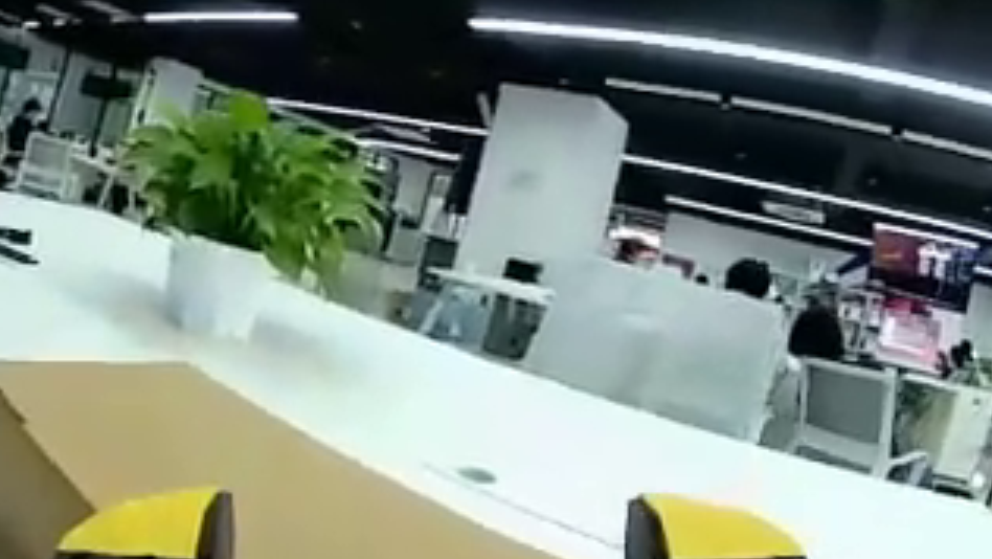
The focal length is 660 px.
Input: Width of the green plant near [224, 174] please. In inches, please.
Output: I'd estimate 6.9in.
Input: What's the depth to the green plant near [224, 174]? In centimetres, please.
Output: Its depth is about 81.2cm.
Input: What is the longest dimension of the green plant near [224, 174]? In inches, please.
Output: That's around 14.6in.
